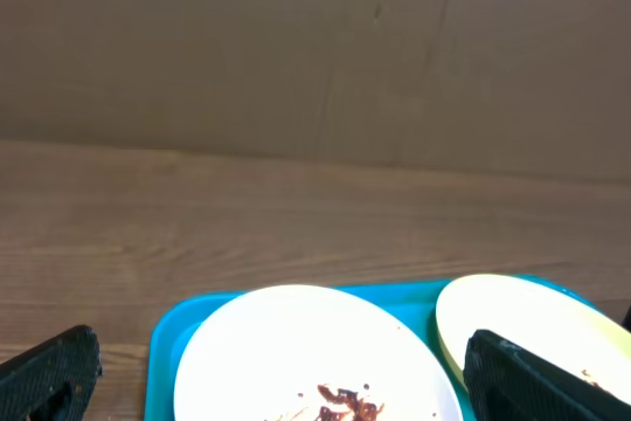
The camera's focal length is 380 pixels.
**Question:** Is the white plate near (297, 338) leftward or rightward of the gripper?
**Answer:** right

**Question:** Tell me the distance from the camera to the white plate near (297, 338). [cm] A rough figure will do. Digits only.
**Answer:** 30

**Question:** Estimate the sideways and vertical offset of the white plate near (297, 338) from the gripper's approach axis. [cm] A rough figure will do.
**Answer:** right 1; down 15

